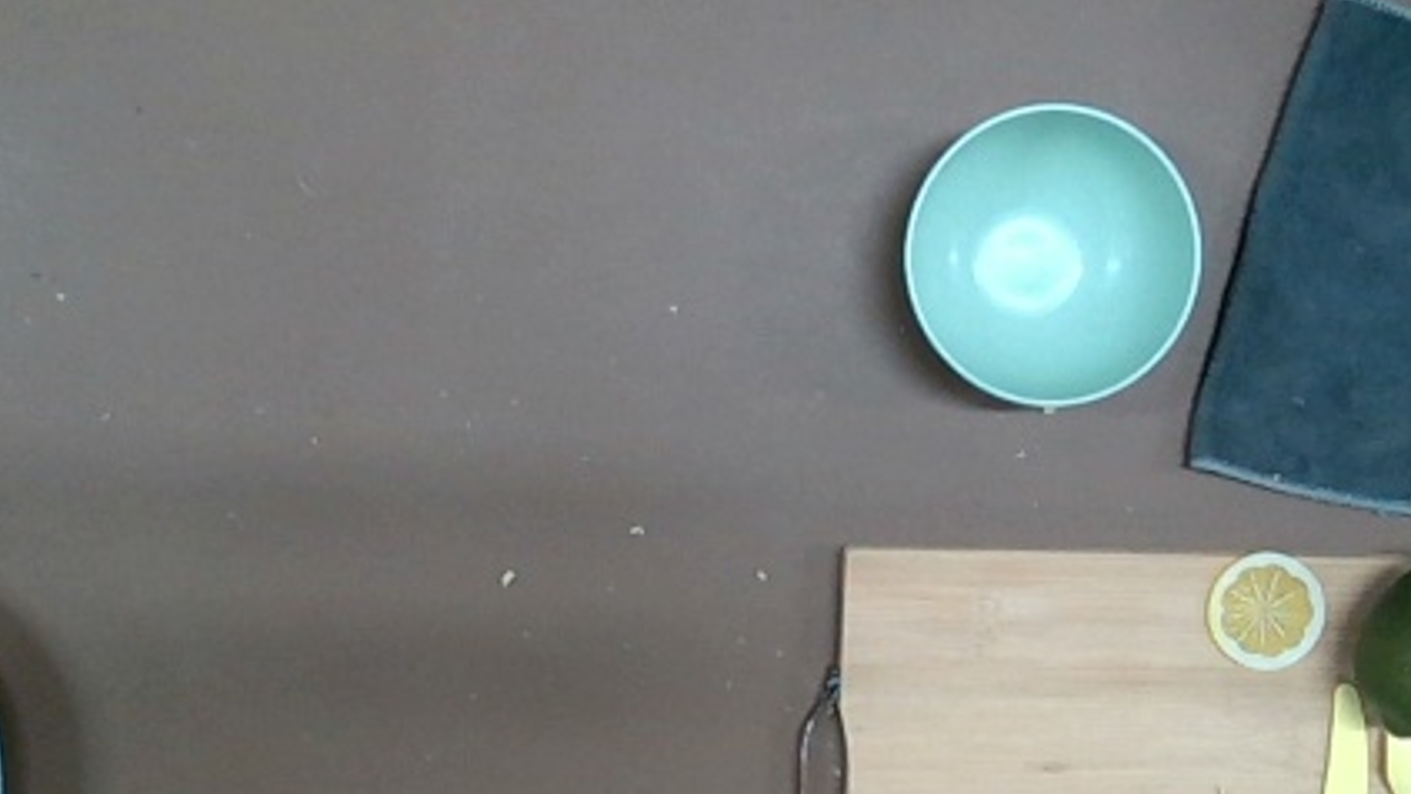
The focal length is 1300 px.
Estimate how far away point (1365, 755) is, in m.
0.637
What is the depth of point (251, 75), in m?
0.601
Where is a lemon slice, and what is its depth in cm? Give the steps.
Position in the image: (1262, 602)
Opposite edges: (1265, 552), (1265, 668)
Size in the image = 668 - 552 = 116 px
Real size ≈ 5.8 cm
Distance from the camera = focal length · real size / size in the image = 1300 · 5.8 / 116 = 65.0 cm
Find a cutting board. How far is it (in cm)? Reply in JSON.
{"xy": [1055, 728], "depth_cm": 63.1}
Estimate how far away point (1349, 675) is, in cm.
63.7
